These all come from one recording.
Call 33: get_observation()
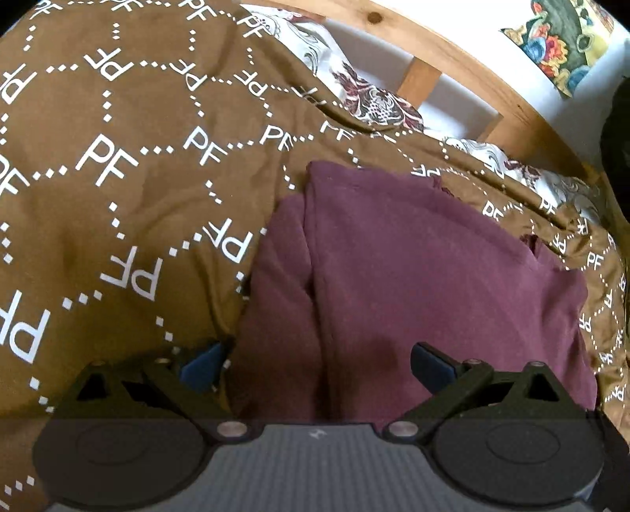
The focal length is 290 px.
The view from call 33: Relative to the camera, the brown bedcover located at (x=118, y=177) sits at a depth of 12.3 cm.
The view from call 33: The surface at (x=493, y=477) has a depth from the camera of 3.7 cm.
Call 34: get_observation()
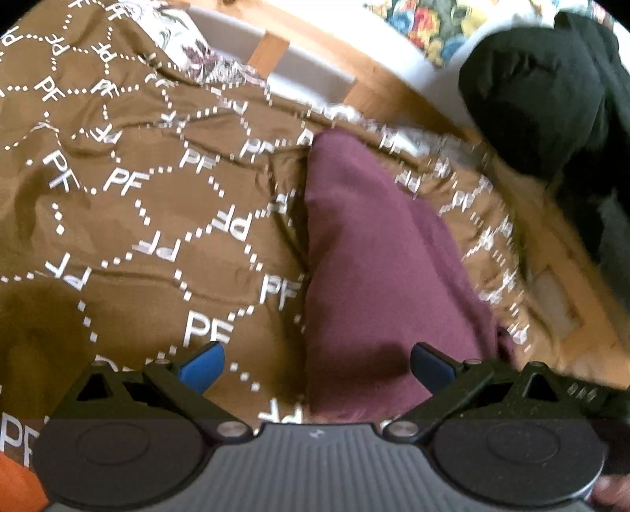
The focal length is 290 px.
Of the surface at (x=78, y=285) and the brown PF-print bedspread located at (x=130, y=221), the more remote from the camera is the brown PF-print bedspread located at (x=130, y=221).
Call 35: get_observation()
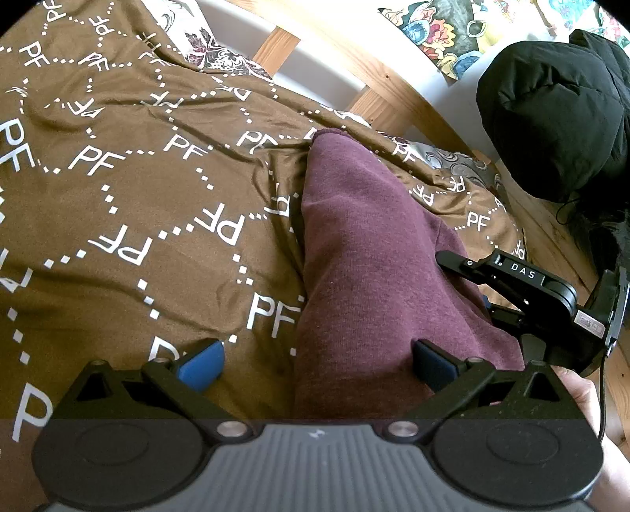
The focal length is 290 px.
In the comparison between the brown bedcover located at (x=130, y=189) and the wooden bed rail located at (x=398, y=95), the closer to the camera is the brown bedcover.
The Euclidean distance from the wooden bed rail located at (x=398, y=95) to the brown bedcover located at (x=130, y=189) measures 46.7 cm.
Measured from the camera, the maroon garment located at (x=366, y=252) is 15.8 cm away.
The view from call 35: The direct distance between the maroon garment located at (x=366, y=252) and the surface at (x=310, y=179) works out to 8.6 cm.
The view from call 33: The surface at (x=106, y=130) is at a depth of 11.5 cm.
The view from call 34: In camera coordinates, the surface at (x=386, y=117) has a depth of 51.2 cm.
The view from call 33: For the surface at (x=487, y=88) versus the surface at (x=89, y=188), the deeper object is the surface at (x=487, y=88).
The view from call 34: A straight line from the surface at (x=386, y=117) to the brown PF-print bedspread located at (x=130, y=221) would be 51.2 cm long.
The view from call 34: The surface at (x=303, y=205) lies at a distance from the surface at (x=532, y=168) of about 38.3 cm.
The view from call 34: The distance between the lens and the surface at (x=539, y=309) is 38.3 cm.
